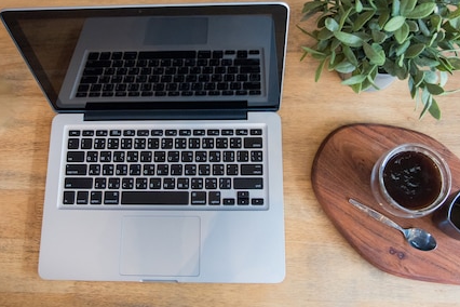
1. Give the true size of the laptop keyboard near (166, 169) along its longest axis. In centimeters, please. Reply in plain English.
In real life, the laptop keyboard near (166, 169) is about 26.7 centimetres long.
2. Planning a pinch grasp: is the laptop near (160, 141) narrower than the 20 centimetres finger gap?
no
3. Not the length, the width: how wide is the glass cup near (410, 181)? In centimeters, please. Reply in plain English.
Width-wise, the glass cup near (410, 181) comes in at 9.9 centimetres.
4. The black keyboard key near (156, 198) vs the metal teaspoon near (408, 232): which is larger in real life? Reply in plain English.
When sizing up the metal teaspoon near (408, 232) and the black keyboard key near (156, 198), the larger one is the metal teaspoon.
